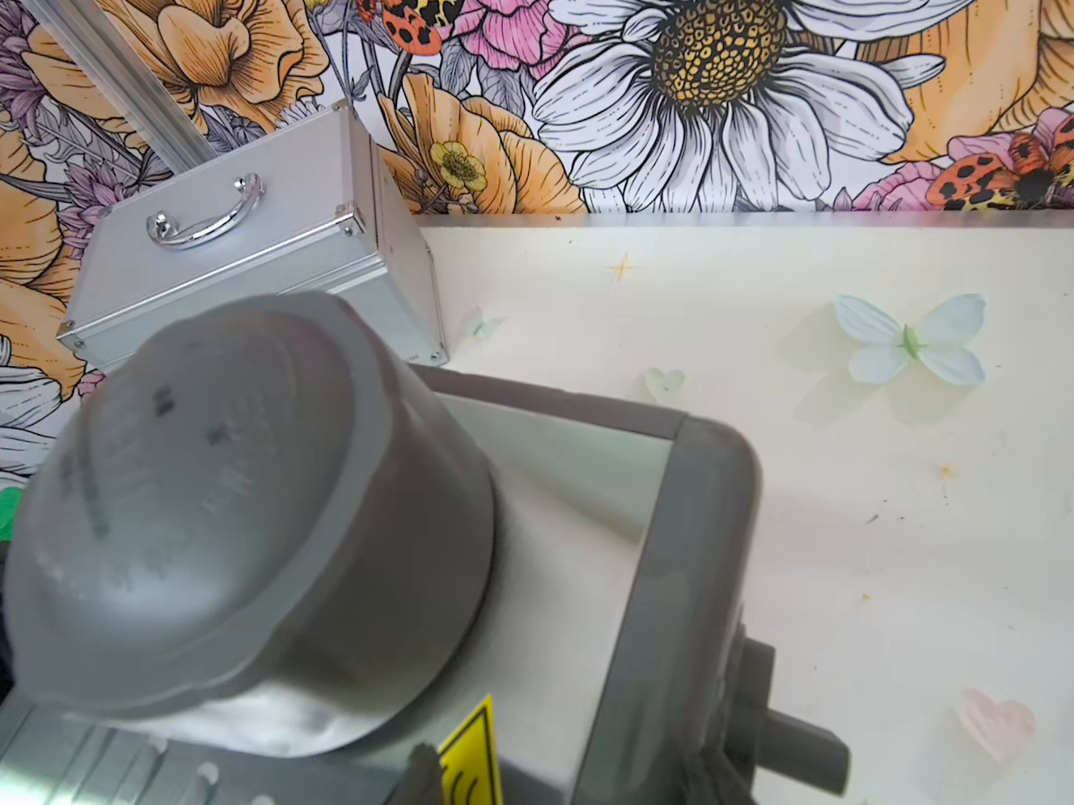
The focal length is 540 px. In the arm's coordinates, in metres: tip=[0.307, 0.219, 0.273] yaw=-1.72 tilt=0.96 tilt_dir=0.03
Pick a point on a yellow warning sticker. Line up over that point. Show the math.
Yellow warning sticker: at (476, 794)
Spot straight below the gripper: (569, 772)
Error right in the picture ≈ -0.016 m
Error up in the picture ≈ -0.003 m
Picture right, in the arm's axes = (cos(yaw), sin(yaw)) = (cos(-1.72), sin(-1.72)) = (-0.149, -0.989)
Picture up, in the arm's axes = (-sin(yaw), cos(yaw)) = (0.989, -0.149)
Move = error right * picture right + error up * picture up = -0.016 * (-0.149, -0.989) + (-0.003) * (0.989, -0.149) = (-0.001, 0.016) m
New position = tip + move = (0.307, 0.219) + (-0.001, 0.016) = (0.306, 0.235) m
Distance to move = sqrt((-0.001)^2 + 0.016^2) = 0.016 m
Already lined up (within 0.02 m)? 0.016 < 0.02, so yes
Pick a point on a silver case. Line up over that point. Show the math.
Silver case: at (250, 240)
Spot straight below the gripper: (569, 772)
Error right in the picture ≈ -0.276 m
Error up in the picture ≈ 0.320 m
Picture right, in the arm's axes = (cos(yaw), sin(yaw)) = (cos(-1.72), sin(-1.72)) = (-0.149, -0.989)
Picture up, in the arm's axes = (-sin(yaw), cos(yaw)) = (0.989, -0.149)
Move = error right * picture right + error up * picture up = -0.276 * (-0.149, -0.989) + 0.320 * (0.989, -0.149) = (0.358, 0.225) m
New position = tip + move = (0.307, 0.219) + (0.358, 0.225) = (0.665, 0.444) m
Distance to move = sqrt(0.358^2 + 0.225^2) = 0.423 m
Already lined up (within 0.02 m)? 0.423 >= 0.02, so no
